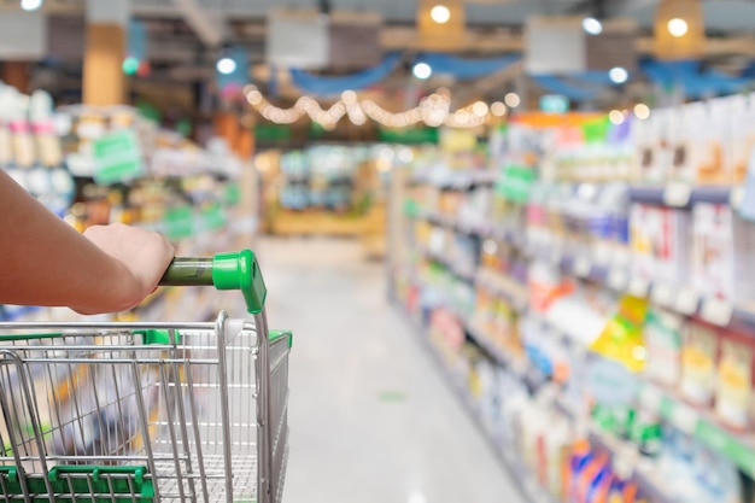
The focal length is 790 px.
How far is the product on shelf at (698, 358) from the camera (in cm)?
254.7
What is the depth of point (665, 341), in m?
2.758
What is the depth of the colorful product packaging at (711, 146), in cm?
254.5
